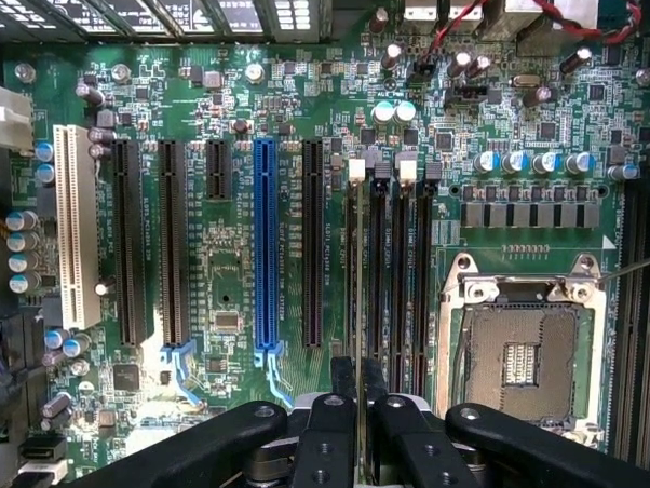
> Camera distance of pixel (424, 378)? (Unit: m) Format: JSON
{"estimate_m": 0.191}
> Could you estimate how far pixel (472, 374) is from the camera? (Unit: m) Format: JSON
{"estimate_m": 0.193}
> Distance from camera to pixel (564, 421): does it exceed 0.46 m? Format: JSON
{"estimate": false}
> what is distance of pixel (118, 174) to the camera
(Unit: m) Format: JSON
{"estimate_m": 0.176}
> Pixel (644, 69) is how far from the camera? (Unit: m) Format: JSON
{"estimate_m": 0.184}
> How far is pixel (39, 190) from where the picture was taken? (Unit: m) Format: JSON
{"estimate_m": 0.182}
